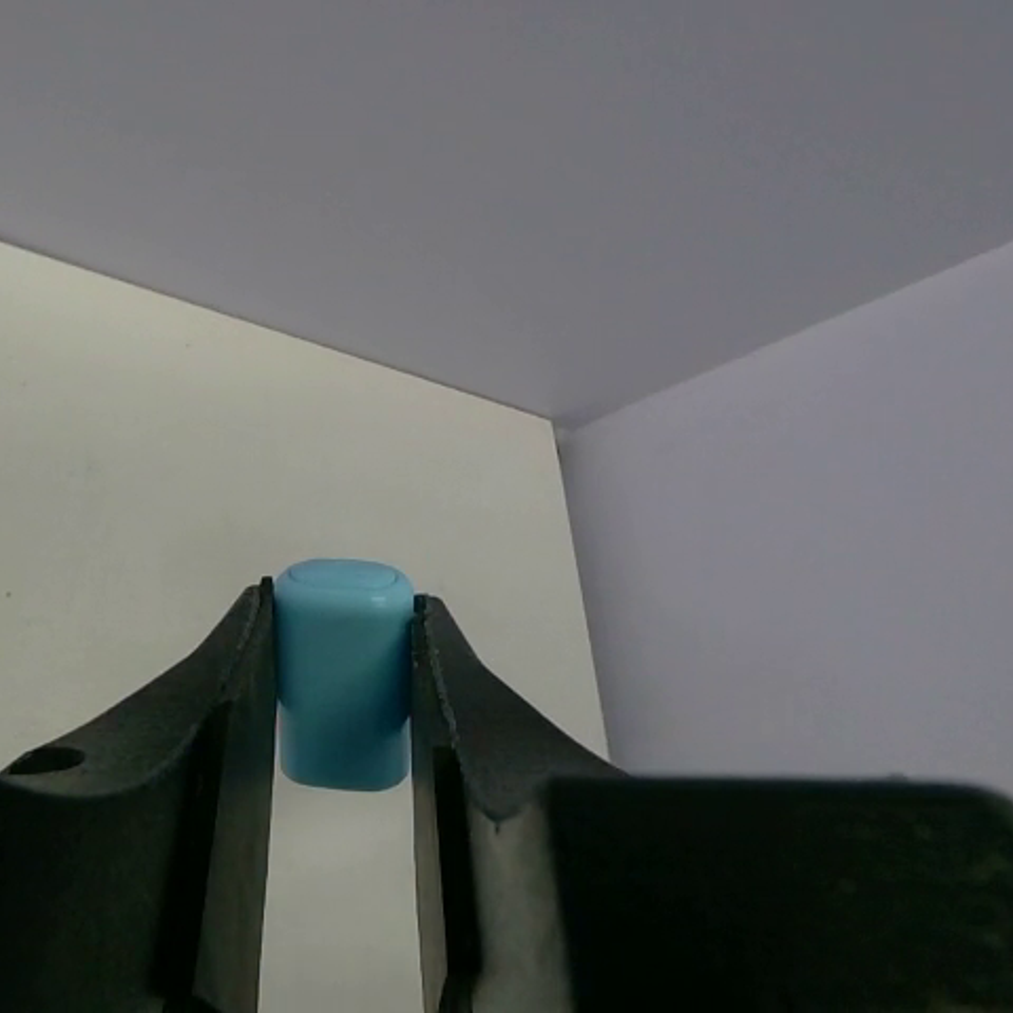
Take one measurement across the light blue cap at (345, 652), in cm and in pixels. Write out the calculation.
Actual size ≈ 4.0 cm
Opposite edges: (345, 560), (345, 788)
Size in the image = 788 - 560 = 228 px
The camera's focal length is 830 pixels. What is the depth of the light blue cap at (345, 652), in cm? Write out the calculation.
Depth = focal length * actual size / size in the image = 830 * 4.0 / 228 = 14.6 cm
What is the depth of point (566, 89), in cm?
46.7
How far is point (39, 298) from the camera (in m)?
0.54
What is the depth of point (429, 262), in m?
0.62
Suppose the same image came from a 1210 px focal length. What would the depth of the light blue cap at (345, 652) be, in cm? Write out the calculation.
Depth = focal length * actual size / size in the image = 1210 * 4.0 / 228 = 21.2 cm
